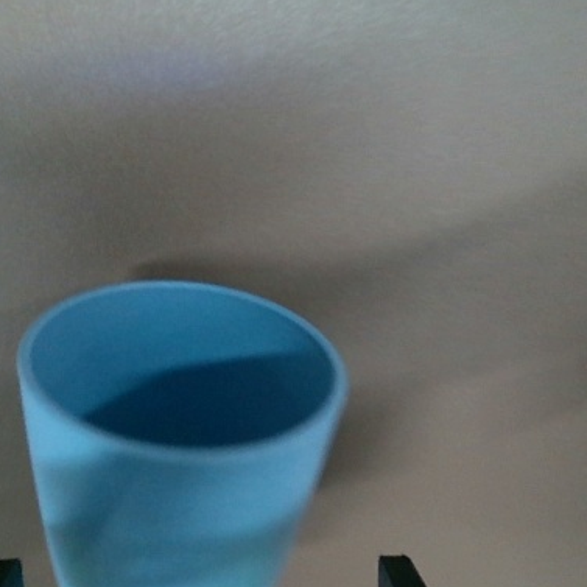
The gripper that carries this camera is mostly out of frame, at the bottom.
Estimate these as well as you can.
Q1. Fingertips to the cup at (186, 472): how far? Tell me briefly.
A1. Around 56 mm, I'd say.

